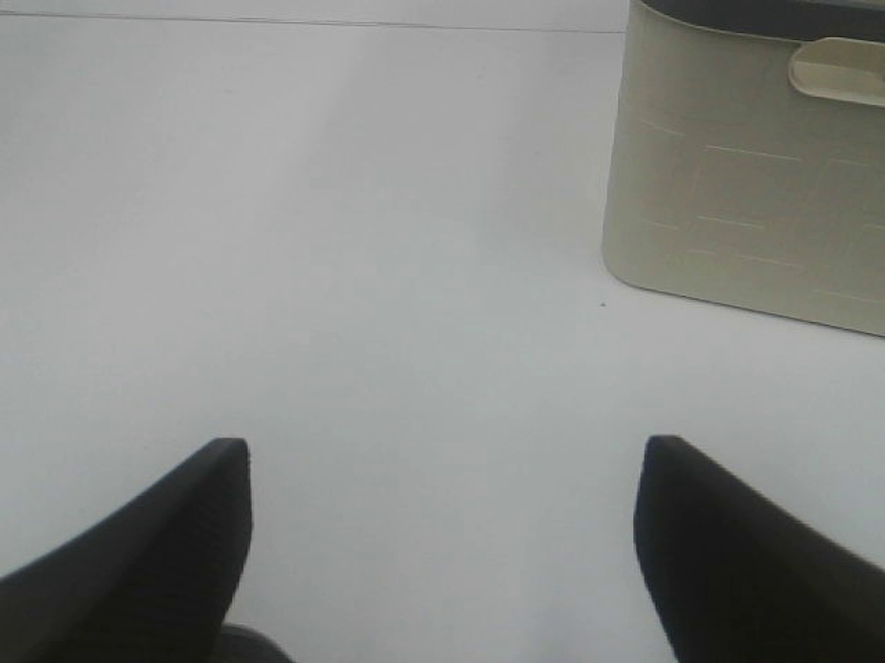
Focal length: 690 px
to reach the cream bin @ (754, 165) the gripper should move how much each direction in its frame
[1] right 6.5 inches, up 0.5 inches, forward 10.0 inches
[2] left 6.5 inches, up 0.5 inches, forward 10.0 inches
[1] right 6.5 inches, up 0.5 inches, forward 10.0 inches

